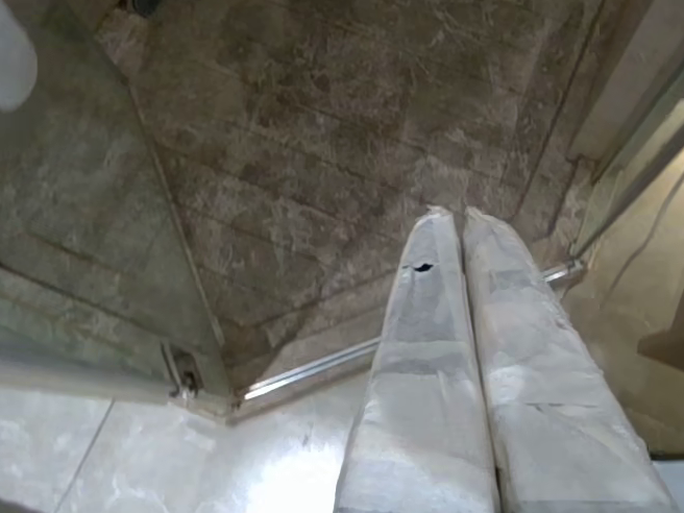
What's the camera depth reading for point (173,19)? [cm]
120.6
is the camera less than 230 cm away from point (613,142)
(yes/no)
yes
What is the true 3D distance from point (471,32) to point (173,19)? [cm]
51.4
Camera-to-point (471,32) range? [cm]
115.3
